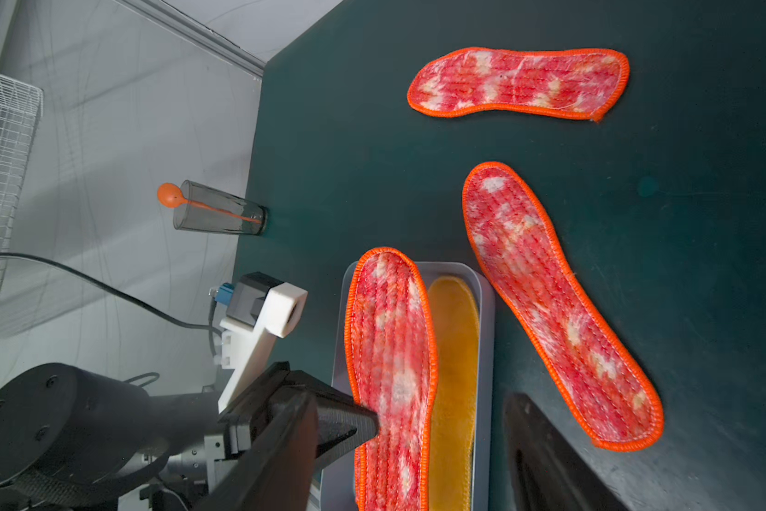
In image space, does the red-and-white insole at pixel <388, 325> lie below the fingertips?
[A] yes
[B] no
[B]
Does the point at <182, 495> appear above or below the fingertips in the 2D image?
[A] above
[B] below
[B]
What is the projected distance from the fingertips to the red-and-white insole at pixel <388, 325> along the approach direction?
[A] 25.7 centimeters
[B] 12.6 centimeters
[B]
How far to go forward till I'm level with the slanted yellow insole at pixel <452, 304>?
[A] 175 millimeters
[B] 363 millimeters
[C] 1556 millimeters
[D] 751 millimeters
[A]
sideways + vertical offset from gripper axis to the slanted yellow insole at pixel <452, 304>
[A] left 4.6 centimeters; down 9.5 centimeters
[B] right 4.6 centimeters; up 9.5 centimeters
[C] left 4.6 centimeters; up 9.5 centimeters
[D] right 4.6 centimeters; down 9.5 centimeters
[D]
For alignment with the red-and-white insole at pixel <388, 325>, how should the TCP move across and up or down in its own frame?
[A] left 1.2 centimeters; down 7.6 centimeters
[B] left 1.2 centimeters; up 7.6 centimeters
[A]
